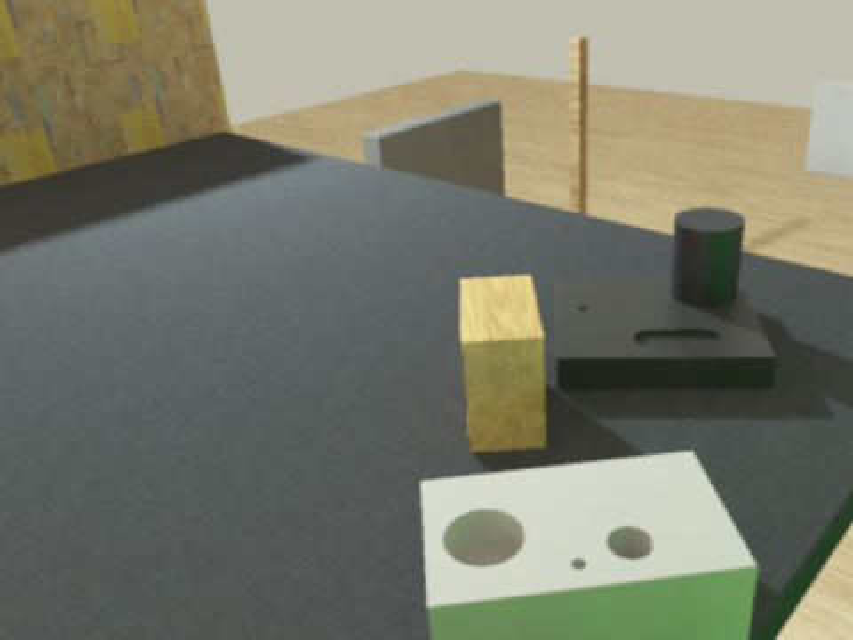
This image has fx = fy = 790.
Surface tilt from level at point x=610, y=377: 90 deg
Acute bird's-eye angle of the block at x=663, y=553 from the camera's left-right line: 2 deg
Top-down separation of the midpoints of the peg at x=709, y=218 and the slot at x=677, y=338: 7.5 centimetres
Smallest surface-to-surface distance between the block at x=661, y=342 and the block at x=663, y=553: 12.7 centimetres
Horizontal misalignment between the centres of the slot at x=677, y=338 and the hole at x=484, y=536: 24.2 centimetres
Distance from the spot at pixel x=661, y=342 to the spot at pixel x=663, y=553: 22.9 centimetres
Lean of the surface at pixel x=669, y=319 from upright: 90 deg
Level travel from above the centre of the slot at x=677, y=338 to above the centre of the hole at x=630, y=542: 22.3 centimetres
